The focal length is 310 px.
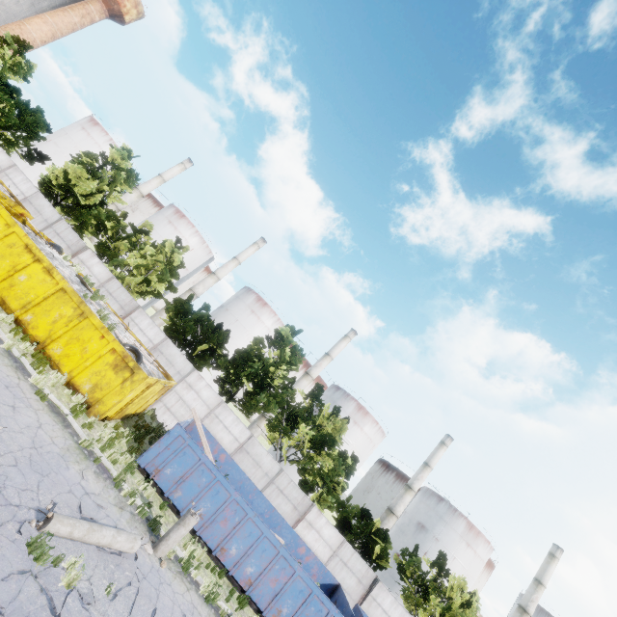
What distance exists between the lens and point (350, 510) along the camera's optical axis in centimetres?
2516

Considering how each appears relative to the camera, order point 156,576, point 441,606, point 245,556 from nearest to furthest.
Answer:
point 156,576, point 245,556, point 441,606

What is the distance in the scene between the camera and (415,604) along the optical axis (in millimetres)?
22281

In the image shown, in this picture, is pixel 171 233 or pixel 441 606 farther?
pixel 171 233

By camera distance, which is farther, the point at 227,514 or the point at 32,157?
the point at 32,157

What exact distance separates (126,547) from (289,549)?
35.6 feet

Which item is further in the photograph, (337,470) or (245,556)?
(337,470)

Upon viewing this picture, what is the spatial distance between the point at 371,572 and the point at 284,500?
689cm

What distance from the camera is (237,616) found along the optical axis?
10977 mm

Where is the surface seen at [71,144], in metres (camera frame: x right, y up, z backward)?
(-43.06, 29.90, -56.12)

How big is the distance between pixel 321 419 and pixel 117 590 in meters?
18.4

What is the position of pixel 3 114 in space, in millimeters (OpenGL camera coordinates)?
(-26102, 16618, -26391)

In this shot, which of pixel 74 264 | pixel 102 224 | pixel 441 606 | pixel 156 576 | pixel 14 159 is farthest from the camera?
pixel 14 159

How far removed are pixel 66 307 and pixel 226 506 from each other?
11.1 meters

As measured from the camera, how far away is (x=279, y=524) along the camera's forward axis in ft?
54.7

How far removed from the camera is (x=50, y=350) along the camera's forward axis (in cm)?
1316

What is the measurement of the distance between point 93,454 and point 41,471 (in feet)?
9.04

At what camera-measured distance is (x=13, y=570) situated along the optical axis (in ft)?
19.4

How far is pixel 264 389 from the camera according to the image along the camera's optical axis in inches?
914

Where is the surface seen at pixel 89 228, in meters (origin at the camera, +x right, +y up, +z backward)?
(-21.29, 7.82, -29.95)

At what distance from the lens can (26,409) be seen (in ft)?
32.1

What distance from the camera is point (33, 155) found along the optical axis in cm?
3042

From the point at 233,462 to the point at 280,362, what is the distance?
809 centimetres
